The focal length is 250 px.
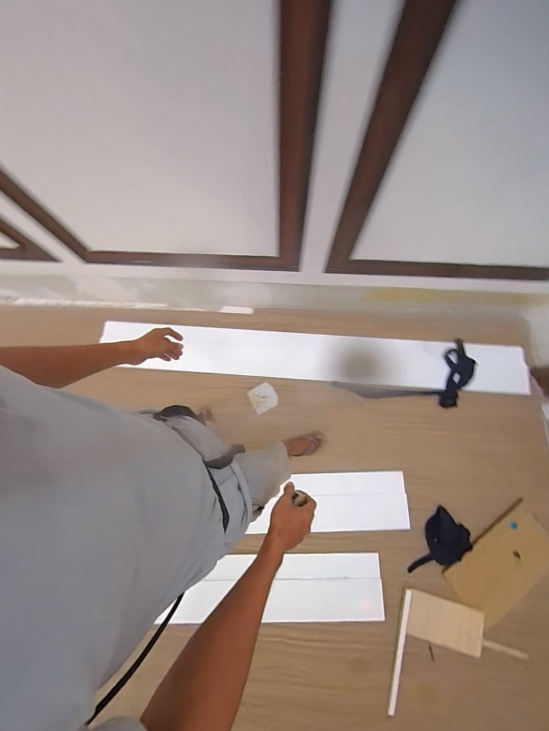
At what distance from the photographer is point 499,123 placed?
633 mm

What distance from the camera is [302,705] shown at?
107.2 centimetres

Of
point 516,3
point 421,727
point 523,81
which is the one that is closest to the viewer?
point 516,3

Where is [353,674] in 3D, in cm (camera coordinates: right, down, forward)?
(34.8, 135.9, 109.5)

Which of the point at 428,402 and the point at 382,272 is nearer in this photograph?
the point at 382,272

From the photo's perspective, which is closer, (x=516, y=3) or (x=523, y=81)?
(x=516, y=3)

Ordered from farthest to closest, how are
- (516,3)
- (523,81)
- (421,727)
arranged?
(421,727), (523,81), (516,3)

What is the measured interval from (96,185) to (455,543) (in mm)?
2002

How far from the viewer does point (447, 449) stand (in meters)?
1.31

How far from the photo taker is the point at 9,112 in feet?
1.93

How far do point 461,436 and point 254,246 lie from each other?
142.1cm

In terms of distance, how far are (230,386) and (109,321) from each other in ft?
2.89

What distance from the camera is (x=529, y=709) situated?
1.06m

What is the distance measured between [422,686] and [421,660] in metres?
0.09

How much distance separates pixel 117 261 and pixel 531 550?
235.5cm

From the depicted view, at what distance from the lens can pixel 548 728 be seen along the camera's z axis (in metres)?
1.03

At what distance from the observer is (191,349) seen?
1.43m

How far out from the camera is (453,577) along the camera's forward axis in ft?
3.78

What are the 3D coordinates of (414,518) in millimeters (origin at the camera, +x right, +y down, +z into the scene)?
(681, 744, 1213)

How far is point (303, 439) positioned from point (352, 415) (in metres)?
0.31

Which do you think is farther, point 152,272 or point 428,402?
point 428,402

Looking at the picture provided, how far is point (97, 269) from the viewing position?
3.881 feet

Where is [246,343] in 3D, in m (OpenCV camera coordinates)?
(-0.160, -0.130, 1.441)
